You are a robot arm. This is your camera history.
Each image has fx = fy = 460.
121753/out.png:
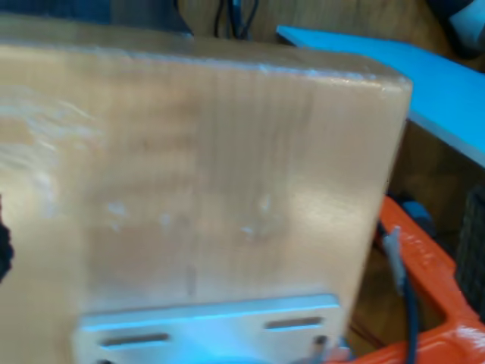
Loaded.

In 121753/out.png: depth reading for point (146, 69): 16.7 cm
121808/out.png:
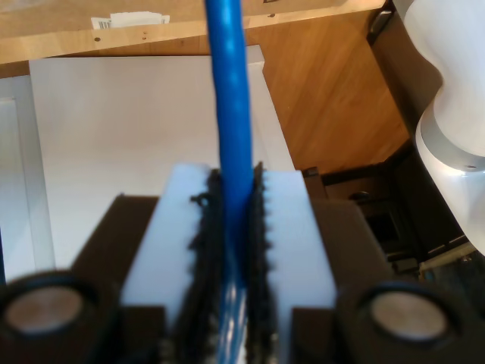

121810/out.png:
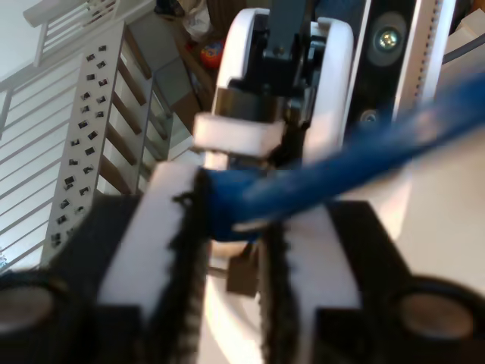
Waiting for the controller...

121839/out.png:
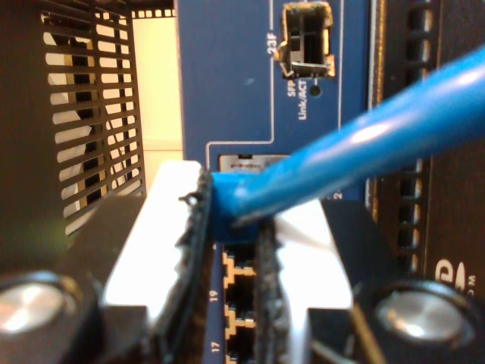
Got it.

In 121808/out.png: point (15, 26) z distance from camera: 50.7 cm
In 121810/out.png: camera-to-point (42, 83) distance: 295.5 cm
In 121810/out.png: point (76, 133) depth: 267.2 cm
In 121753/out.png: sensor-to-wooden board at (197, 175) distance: 19.1 cm
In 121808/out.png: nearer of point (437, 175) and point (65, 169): point (437, 175)
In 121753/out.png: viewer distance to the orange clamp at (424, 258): 29.9 cm
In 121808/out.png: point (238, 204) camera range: 10.3 cm
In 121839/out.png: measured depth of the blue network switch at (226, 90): 10.6 cm
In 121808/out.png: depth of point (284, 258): 7.7 cm
